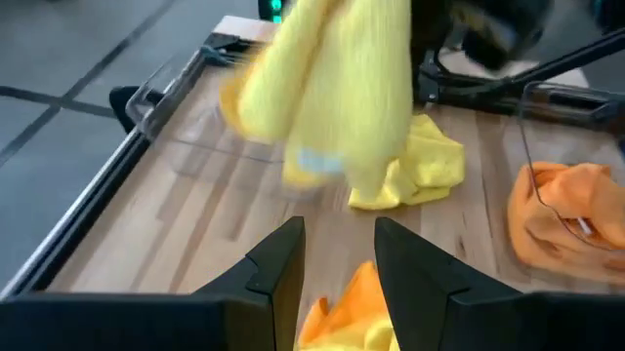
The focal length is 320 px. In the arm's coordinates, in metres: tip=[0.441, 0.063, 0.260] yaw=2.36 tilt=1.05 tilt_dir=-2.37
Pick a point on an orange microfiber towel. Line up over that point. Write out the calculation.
Orange microfiber towel: pixel (573, 245)
Spot straight below the gripper: below the image
Offset right in the image ~ 0.288 m
Offset up in the image ~ 0.116 m
Image right, in the arm's axes = (cos(yaw), sin(yaw)) = (cos(2.36), sin(2.36)) = (-0.710, 0.704)
Image up, in the arm's axes = (-sin(yaw), cos(yaw)) = (-0.704, -0.710)
Move = offset right * image right + offset up * image up = 0.288 * (-0.710, 0.704) + 0.116 * (-0.704, -0.710) = (-0.286, 0.120) m
Goal = tip + move = (0.441, 0.063) + (-0.286, 0.120) = (0.155, 0.183) m
Length of the move = sqrt((-0.286)**2 + 0.120**2) = 0.310 m
Already lined up (within 0.02 m)? 0.310 >= 0.02, so no
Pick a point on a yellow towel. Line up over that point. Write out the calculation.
Yellow towel: pixel (426, 171)
Spot straight below the gripper: below the image
Offset right in the image ~ 0.143 m
Offset up in the image ~ 0.226 m
Image right, in the arm's axes = (cos(yaw), sin(yaw)) = (cos(2.36), sin(2.36)) = (-0.710, 0.704)
Image up, in the arm's axes = (-sin(yaw), cos(yaw)) = (-0.704, -0.710)
Move = offset right * image right + offset up * image up = 0.143 * (-0.710, 0.704) + 0.226 * (-0.704, -0.710) = (-0.261, -0.060) m
Goal = tip + move = (0.441, 0.063) + (-0.261, -0.060) = (0.180, 0.003) m
Length of the move = sqrt((-0.261)**2 + (-0.060)**2) = 0.268 m
Already lined up (within 0.02 m)? 0.268 >= 0.02, so no
